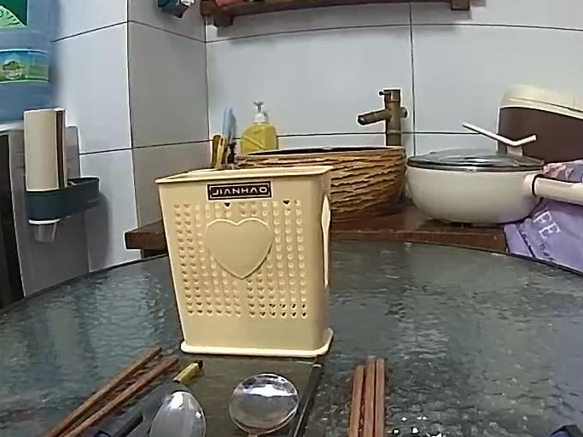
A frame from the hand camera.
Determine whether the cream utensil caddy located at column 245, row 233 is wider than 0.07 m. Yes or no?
Yes
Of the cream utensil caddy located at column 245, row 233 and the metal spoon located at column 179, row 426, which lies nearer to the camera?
metal spoon
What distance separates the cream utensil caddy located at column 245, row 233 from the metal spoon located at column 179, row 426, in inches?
6.7
